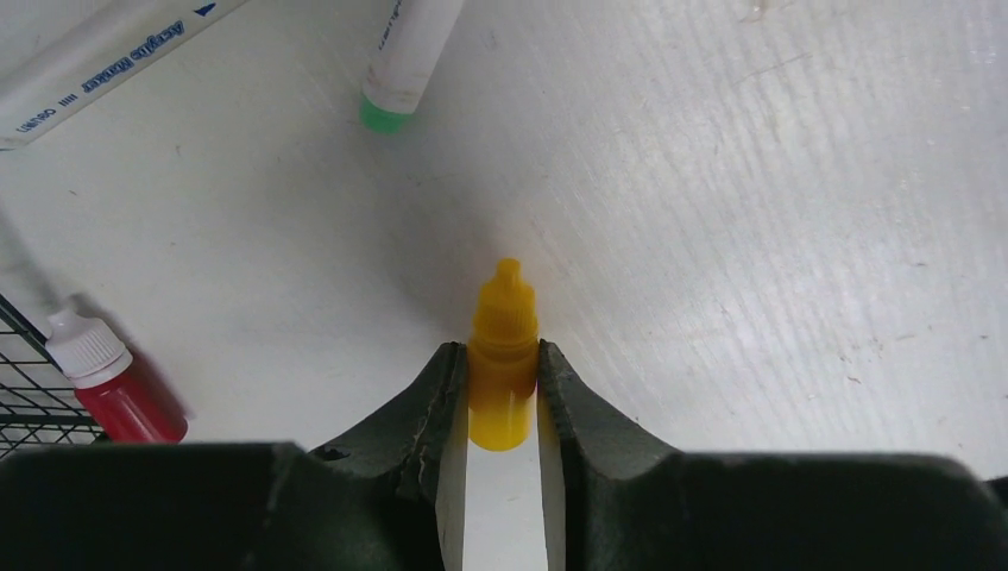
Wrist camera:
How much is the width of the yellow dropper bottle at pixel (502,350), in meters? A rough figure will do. roughly 0.02 m
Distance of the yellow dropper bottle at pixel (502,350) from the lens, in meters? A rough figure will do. About 0.13 m.
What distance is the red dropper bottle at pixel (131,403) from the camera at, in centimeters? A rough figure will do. Roughly 17 cm.
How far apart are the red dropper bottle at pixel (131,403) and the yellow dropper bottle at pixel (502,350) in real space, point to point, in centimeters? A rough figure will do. About 13 cm apart.
